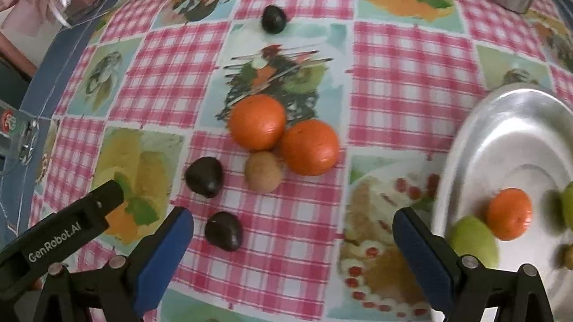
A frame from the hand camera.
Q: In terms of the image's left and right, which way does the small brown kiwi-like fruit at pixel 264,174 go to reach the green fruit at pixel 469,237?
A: right
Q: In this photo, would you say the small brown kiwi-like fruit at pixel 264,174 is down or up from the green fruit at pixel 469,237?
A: up
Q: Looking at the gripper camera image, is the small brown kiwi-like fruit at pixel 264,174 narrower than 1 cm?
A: no
